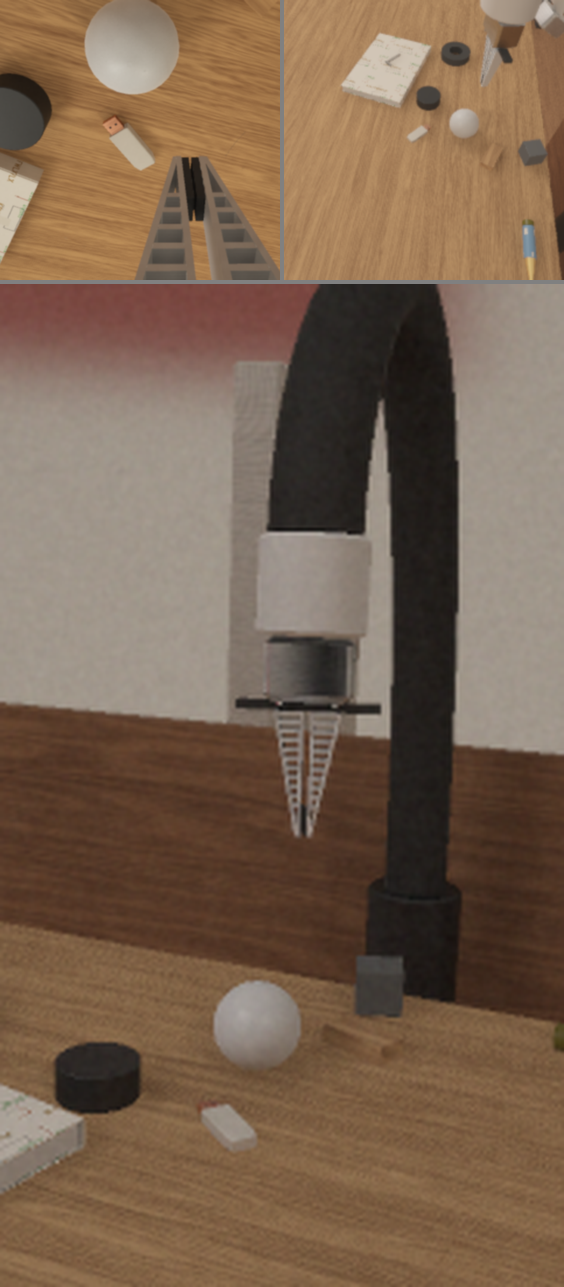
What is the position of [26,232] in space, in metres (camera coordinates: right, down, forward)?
(-0.110, 0.090, 0.357)

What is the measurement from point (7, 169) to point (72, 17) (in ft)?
0.433

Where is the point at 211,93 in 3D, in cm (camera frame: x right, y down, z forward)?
(5.3, -3.5, 26.6)

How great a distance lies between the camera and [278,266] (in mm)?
374

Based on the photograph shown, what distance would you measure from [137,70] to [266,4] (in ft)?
0.302

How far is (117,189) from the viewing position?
322 millimetres

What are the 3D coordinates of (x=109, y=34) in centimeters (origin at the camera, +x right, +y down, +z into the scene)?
(-1.6, -5.6, 19.4)

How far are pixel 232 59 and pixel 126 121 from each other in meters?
0.092

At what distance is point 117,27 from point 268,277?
0.155m

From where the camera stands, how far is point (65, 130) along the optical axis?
289 mm

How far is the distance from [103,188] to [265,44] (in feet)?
0.585

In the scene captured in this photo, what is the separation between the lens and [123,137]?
0.281m

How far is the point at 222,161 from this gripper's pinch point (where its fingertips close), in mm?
199

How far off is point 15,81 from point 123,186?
12.7 centimetres

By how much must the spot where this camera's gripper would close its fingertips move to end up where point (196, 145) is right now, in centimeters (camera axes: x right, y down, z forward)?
(3.1, -0.4, 18.3)

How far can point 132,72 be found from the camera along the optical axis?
0.653 ft

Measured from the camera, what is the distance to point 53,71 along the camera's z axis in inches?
10.30

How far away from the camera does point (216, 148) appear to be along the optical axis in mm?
293

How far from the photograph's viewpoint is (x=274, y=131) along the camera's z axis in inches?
11.09

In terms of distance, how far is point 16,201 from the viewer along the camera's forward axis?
1.020 ft
